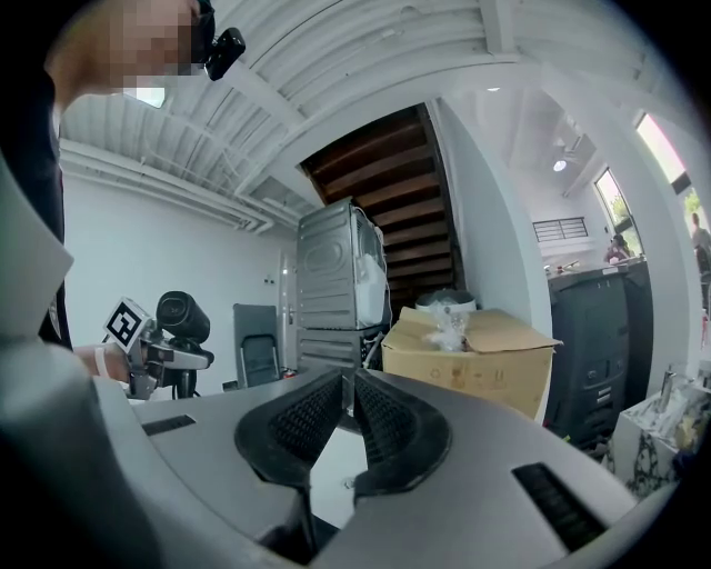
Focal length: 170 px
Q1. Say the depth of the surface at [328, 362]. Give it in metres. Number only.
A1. 0.962

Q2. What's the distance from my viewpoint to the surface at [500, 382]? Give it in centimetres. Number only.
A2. 34.8

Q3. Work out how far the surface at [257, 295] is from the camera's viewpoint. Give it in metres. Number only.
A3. 2.309

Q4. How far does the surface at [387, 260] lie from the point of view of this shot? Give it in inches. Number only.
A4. 89.0

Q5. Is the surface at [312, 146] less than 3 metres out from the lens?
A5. Yes

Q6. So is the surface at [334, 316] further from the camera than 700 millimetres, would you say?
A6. Yes

